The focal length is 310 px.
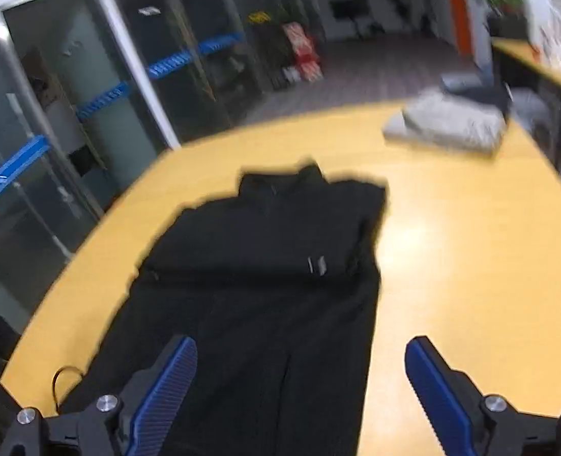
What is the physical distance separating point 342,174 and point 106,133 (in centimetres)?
305.0

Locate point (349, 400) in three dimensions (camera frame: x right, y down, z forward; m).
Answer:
(0.079, 0.201, 0.319)

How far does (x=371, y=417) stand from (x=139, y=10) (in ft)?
12.776

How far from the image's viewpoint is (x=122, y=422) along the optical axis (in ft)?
0.212

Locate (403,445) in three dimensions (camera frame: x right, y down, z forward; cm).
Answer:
(13.0, 23.3, 25.7)

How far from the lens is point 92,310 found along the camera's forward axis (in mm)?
608

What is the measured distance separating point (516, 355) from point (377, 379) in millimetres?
182

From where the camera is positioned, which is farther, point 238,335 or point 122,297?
point 122,297

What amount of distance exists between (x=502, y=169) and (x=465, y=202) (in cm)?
16.4

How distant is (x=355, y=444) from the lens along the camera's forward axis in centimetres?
27.6

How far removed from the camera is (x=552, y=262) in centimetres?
34.4

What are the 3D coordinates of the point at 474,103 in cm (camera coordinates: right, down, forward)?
(53.3, -36.3, 70.1)

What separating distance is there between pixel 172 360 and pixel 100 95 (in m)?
3.426

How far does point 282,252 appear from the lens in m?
0.528

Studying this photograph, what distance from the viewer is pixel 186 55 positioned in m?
3.333

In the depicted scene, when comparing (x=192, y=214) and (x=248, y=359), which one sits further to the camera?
(x=192, y=214)

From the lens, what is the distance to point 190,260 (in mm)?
589

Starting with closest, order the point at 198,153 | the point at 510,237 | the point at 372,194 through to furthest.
the point at 510,237, the point at 372,194, the point at 198,153

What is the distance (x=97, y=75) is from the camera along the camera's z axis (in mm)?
2493

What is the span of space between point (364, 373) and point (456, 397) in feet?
0.987

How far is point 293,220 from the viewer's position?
23.37 inches

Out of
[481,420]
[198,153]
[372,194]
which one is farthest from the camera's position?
[198,153]

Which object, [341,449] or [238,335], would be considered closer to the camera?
[341,449]
